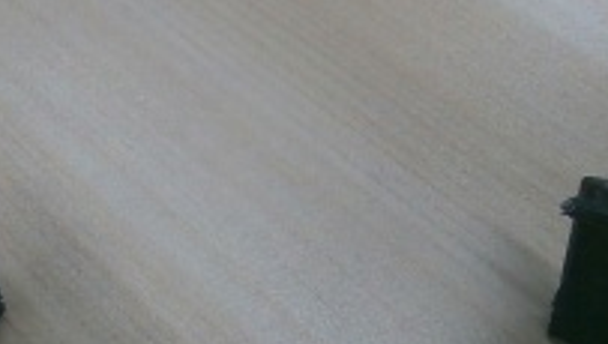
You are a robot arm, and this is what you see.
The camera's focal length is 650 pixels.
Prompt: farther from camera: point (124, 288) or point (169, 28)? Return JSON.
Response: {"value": "point (169, 28)"}

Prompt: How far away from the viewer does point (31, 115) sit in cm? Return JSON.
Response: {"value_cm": 11.2}

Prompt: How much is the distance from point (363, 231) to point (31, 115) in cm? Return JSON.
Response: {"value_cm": 6.2}

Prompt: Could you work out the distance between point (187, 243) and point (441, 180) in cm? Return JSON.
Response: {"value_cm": 4.5}

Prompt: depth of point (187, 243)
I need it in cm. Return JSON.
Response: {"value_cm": 10.5}

